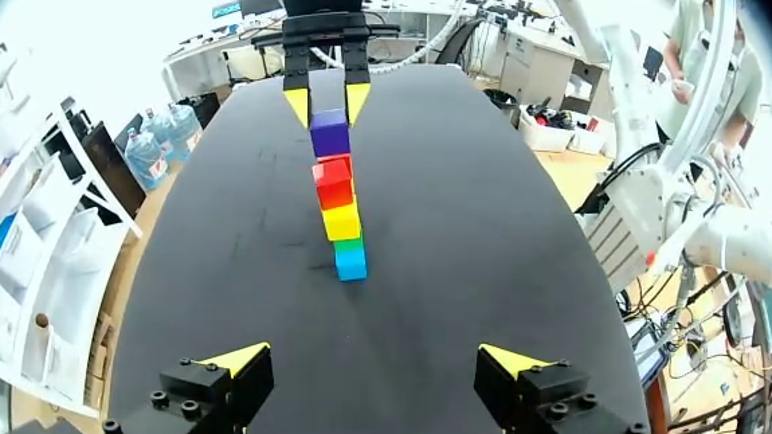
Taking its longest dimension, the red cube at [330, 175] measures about 41 millimetres.
